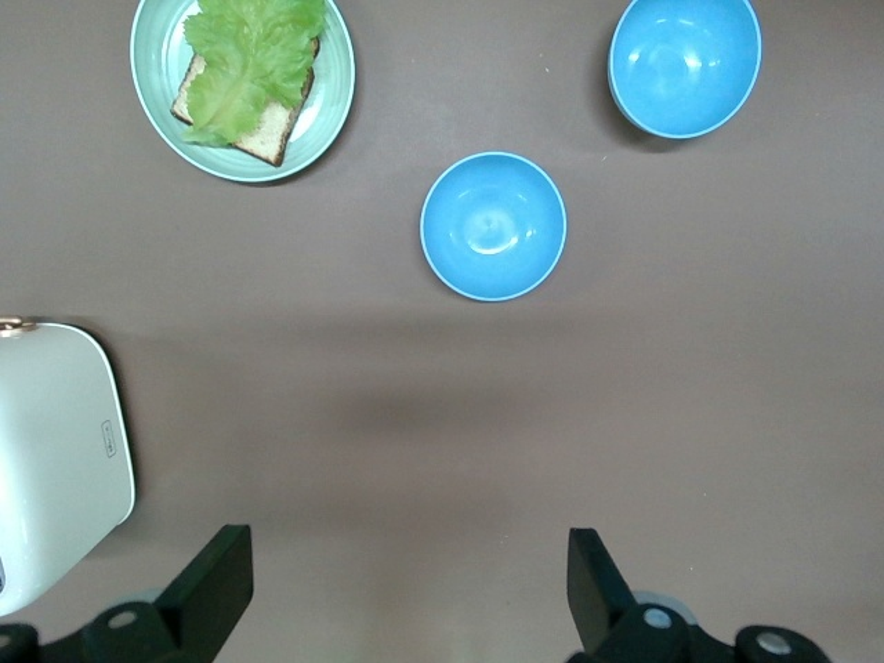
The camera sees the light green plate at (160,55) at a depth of 48 centimeters.
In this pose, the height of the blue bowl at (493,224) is 5 centimeters.
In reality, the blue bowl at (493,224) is 13 centimeters wide.
